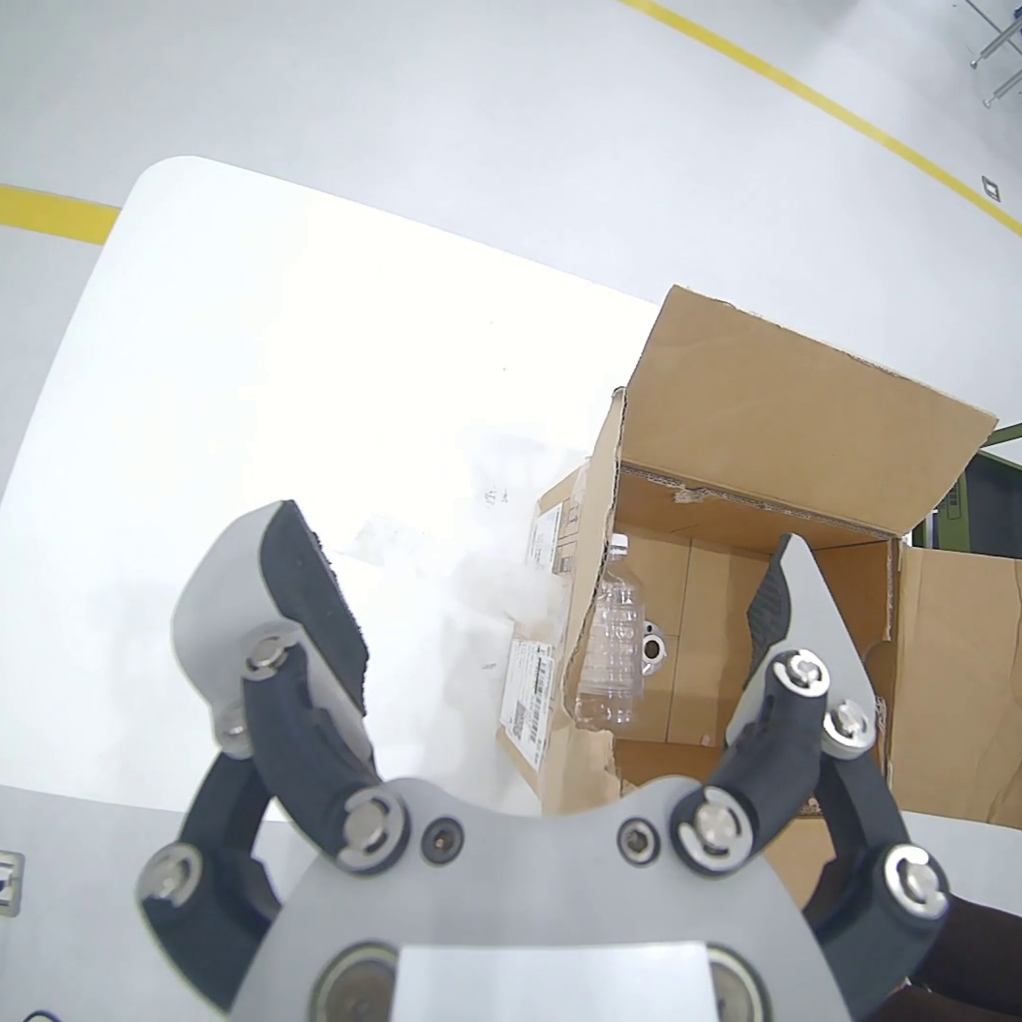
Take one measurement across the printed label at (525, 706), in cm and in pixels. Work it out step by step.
True span ≈ 8.6 cm
Edge pixels: (520, 753), (532, 642)
Apparent span = √((532 − 520)² + (753 − 642)²) = 112 px
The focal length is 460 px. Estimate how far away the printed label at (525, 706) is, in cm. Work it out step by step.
Distance from the camera = focal length × true span ÷ apparent span = 460 × 8.6 ÷ 112 = 35.3 cm
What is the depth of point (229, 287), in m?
0.427
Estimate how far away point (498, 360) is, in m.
0.496
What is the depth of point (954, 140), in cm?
200.3
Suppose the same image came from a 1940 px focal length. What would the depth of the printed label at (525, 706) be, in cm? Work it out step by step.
Distance from the camera = focal length × true span ÷ apparent span = 1940 × 8.6 ÷ 112 = 149.0 cm
